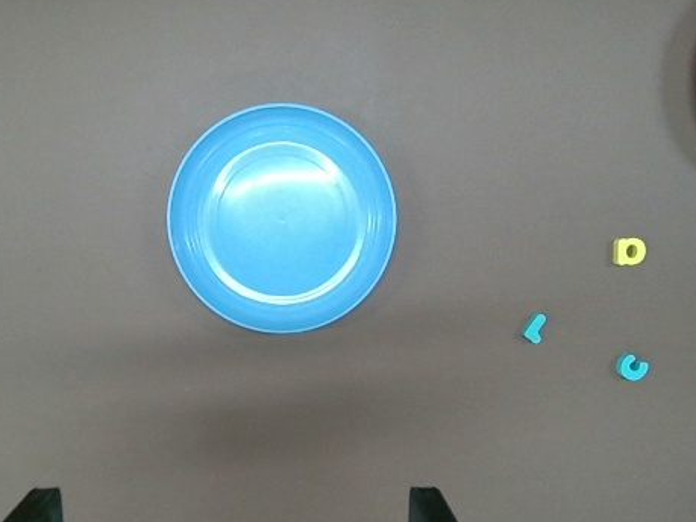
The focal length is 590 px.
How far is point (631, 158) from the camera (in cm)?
52.1
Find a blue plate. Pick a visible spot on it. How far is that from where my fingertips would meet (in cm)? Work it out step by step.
Where the fingertips would meet: pixel (237, 500), depth ~ 16.4 cm
Blue plate: pixel (281, 199), depth ~ 52.1 cm
Ahead = object depth - fingertip depth = 52.1 - 16.4 = 35.7 cm
Right of the fingertips ~ 1.6 cm
Down from the fingertips ~ -13.2 cm
Distance = sqrt(ahead**2 + right**2 + down**2) = sqrt(35.7**2 + 1.6**2 + (-13.2)**2) = 38.1 cm
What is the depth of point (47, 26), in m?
0.516
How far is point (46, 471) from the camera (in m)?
0.558
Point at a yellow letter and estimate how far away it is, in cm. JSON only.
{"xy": [628, 249], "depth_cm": 52.8}
